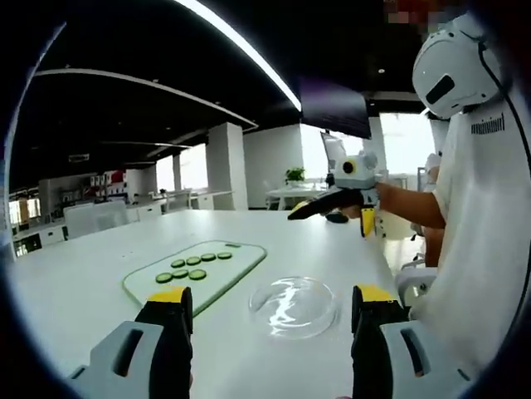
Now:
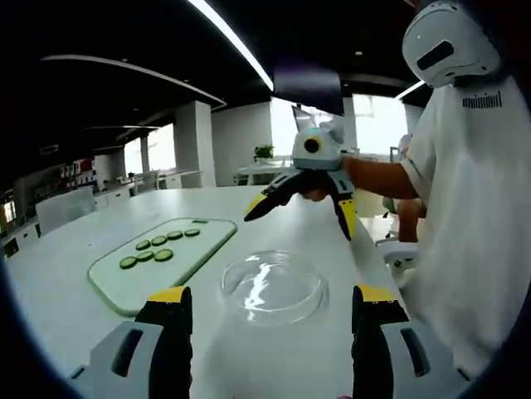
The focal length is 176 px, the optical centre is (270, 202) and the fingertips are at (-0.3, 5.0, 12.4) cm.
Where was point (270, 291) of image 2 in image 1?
[293, 310]
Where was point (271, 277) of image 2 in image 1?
[296, 299]
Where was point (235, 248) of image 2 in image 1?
[264, 273]
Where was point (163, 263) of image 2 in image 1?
[197, 282]
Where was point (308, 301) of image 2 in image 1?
[323, 318]
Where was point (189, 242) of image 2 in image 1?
[222, 264]
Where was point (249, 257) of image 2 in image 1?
[276, 281]
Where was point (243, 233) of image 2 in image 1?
[272, 259]
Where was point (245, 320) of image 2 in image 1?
[268, 334]
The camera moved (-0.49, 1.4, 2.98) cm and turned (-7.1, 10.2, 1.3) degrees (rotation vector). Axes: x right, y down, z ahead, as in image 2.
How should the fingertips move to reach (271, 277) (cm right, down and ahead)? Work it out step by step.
Same point in image 1: (296, 299)
Lens distortion: too large to triangulate
Depth by eye ≈ 19.5 cm
Right of the camera ≈ 0.1 cm
Down from the camera ≈ 8.9 cm
Offset = (right, down, depth) − fingertips = (0.1, 8.9, 19.5) − (-0.3, 5.0, 12.4) = (0.4, 3.9, 7.1) cm
If I closed now, would that point be between the fingertips? no
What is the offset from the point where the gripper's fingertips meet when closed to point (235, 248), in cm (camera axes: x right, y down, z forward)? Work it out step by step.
Same point in image 1: (264, 273)
Lens distortion: small
Corrected for the turn = (264, 273) rotated by (7.1, -10.2, -1.3) degrees = (234, 250)
Parallax in y = 250 − 248 = 2 px, too small to triangulate
Depth by eye ≈ 26.7 cm
Right of the camera ≈ -5.7 cm
Down from the camera ≈ 7.3 cm
Offset = (right, down, depth) − fingertips = (-5.7, 7.3, 26.7) − (-0.3, 5.0, 12.4) = (-5.4, 2.3, 14.3) cm
If I closed now, would that point be between the fingertips? no
